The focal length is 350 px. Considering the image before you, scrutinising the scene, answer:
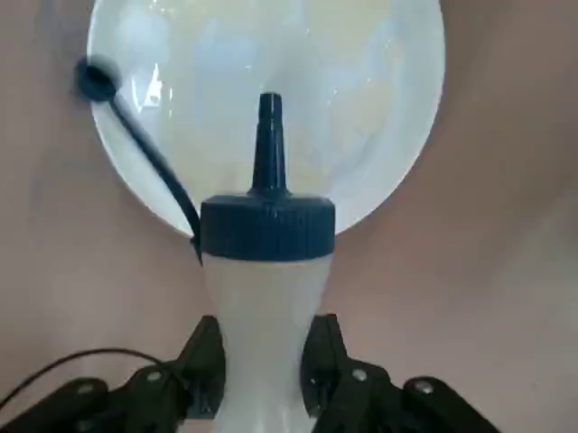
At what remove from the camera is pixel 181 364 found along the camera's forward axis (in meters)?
0.11

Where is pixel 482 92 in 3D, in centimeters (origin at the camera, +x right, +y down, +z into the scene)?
(12.8, -8.6, 23.3)

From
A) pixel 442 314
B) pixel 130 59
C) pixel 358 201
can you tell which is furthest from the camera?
pixel 442 314

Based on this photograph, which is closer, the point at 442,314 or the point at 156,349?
the point at 156,349

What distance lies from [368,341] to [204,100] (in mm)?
265

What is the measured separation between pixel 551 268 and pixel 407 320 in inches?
6.42

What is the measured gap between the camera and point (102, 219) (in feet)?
0.69

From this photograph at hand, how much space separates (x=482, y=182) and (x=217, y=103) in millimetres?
210

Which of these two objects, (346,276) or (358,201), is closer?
(358,201)

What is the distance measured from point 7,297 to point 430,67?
290mm

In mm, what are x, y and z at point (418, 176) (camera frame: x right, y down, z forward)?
(92, -32, 254)

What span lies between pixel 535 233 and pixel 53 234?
38.4 centimetres

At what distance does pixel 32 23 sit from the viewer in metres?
0.16

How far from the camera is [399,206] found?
0.862 feet

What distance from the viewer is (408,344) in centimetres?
35.7

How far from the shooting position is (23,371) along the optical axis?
25.1 cm

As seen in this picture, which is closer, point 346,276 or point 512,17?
point 512,17

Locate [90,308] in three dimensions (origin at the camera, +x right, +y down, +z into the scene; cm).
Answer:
(-13.8, 6.1, 23.9)

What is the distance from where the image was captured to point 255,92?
19.2 centimetres

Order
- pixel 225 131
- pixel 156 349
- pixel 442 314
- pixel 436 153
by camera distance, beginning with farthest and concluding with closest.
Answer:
pixel 442 314
pixel 156 349
pixel 436 153
pixel 225 131

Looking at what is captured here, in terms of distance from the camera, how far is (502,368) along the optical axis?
438 millimetres

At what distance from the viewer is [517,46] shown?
0.730 feet

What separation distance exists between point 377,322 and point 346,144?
18.5 centimetres
